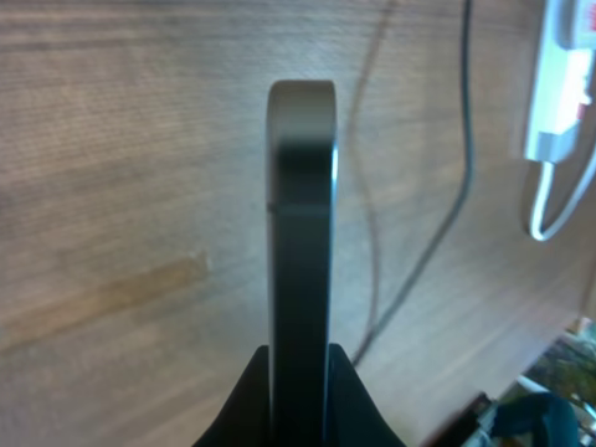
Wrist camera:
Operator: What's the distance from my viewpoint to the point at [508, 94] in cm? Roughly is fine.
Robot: 32cm.
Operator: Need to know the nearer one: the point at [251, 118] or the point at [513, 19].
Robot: The point at [251, 118].
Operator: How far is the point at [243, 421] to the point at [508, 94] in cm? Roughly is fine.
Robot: 34cm.
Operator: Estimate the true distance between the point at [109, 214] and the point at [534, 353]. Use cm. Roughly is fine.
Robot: 70cm.
